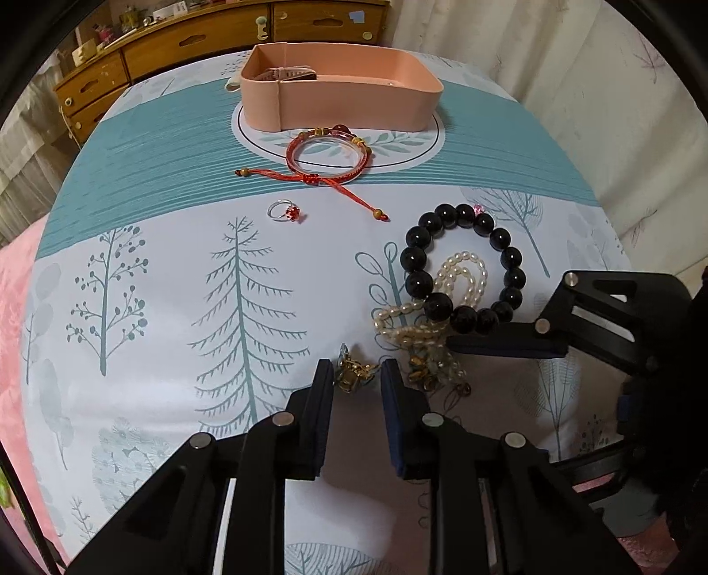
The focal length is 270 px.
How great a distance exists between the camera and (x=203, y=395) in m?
0.116

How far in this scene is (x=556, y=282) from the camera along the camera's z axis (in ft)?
0.560

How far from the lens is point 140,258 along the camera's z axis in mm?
135

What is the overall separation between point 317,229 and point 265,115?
11.6 centimetres

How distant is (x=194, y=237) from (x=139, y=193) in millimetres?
83

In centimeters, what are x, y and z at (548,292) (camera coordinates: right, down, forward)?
(14.8, -0.5, 16.6)

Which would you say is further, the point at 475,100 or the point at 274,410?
the point at 475,100

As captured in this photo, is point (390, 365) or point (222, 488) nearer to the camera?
point (222, 488)

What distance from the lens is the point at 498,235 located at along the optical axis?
6.33 inches

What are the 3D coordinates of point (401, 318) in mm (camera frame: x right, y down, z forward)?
(26, 10, 143)

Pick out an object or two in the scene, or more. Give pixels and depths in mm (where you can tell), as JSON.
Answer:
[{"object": "pink rectangular plastic box", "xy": [350, 104], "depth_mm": 175}, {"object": "teal band", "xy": [170, 162]}, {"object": "red stone", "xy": [290, 212], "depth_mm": 148}, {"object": "little gold-coloured metal trinket", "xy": [354, 374], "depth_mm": 129}]

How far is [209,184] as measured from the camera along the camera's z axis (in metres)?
0.161

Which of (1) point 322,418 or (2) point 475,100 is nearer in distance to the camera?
(1) point 322,418

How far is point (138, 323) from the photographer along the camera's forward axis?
0.122 metres

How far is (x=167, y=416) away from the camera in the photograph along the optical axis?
4.26 inches

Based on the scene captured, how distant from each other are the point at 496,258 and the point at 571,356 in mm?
96

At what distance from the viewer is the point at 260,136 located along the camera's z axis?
184 mm

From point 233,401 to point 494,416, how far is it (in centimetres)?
14.1
